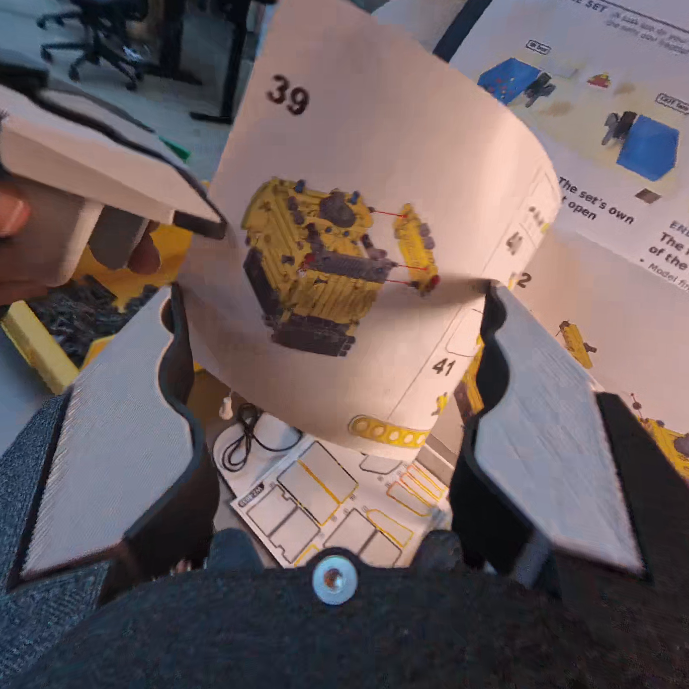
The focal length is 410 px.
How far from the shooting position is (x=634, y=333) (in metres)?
0.189

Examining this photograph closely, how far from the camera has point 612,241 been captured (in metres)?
0.201

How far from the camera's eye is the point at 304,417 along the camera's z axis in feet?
0.482

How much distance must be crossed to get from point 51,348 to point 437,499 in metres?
0.346

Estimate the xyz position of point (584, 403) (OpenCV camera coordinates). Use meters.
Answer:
(0.049, 0.012, 0.085)

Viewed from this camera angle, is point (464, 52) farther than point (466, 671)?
Yes

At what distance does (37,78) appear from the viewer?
15.6 cm

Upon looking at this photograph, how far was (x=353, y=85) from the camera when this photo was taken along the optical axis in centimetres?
10.7

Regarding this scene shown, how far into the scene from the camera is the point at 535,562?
0.212 ft

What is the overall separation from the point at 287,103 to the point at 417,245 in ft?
0.184

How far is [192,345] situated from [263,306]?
0.036 m

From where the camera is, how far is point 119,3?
2629 mm

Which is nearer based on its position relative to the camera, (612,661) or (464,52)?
(612,661)

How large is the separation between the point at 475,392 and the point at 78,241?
7.54 inches

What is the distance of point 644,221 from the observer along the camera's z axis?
0.195 meters

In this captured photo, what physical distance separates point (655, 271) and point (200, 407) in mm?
358

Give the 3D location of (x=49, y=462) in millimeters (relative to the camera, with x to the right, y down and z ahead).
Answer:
(-51, 20, 72)

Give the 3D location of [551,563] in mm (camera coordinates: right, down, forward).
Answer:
(30, 32, 62)

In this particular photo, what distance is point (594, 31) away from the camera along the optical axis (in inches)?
7.95

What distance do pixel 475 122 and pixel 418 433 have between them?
0.109 m
